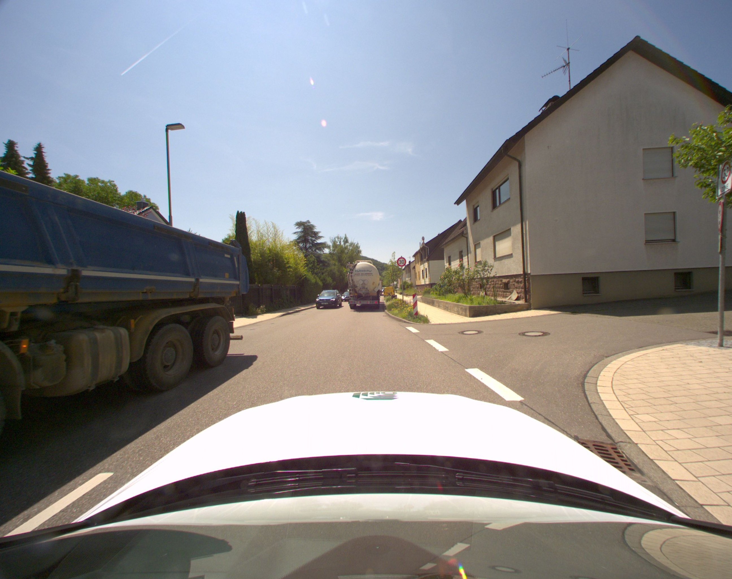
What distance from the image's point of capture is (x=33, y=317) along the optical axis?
9.63 feet

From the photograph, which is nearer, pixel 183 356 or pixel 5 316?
pixel 5 316

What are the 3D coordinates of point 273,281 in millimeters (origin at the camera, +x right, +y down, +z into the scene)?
(-7585, -463, 21351)

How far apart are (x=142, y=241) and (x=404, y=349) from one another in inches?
218

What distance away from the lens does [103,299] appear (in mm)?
3379

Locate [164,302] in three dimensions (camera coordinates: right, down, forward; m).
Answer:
(-3.88, 0.27, 5.14)

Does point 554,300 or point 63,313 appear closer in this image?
point 63,313

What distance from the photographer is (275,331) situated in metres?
10.6

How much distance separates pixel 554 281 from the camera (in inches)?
470

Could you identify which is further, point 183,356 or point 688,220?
point 688,220

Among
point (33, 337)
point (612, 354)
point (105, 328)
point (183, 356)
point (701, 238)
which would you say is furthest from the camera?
point (701, 238)

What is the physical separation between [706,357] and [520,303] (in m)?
7.81

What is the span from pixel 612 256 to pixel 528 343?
345 inches

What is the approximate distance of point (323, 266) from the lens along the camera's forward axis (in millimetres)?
58313

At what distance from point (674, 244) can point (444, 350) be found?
41.3 ft

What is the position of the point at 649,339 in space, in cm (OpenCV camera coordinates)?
(600, 110, 590)

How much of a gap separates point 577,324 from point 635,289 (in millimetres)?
6311

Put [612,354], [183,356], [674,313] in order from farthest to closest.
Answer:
[674,313]
[612,354]
[183,356]

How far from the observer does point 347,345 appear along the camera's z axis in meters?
7.66

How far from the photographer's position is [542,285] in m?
12.0

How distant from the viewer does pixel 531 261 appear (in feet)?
39.4

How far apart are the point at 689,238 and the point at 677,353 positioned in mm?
11027

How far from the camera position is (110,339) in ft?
11.5
